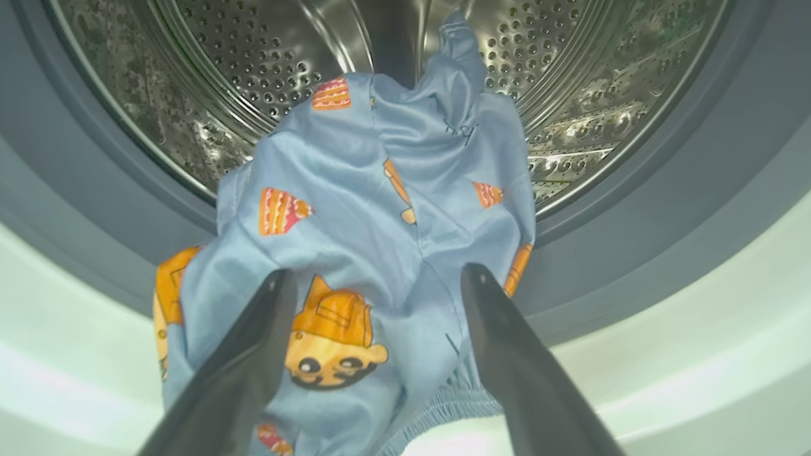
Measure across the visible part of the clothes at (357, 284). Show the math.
Physical size ≈ 13.0 cm
Opposite edges: (268, 135), (441, 424)
Size in pixels = sqrt((441 - 268)^2 + (424 - 135)^2) = 337 px
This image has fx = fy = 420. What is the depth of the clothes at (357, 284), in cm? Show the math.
Depth = focal length * physical size / size in pixels = 420 * 13.0 / 337 = 16.2 cm
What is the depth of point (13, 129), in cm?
13.9
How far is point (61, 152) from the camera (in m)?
0.160
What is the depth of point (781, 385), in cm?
18.7
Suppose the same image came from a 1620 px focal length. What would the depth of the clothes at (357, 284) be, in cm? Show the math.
Depth = focal length * physical size / size in pixels = 1620 * 13.0 / 337 = 62.5 cm
